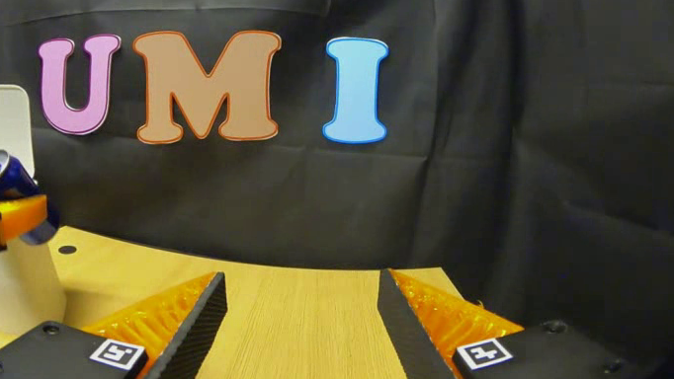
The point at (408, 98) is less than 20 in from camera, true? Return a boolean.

false

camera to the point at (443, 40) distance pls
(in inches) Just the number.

30.6

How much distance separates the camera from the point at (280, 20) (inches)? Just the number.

27.0

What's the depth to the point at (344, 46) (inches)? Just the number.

29.1

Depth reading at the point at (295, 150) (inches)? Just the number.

31.7

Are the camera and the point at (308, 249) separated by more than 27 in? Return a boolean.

true

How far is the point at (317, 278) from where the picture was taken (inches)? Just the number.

31.7

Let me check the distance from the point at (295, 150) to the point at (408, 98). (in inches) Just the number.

13.3

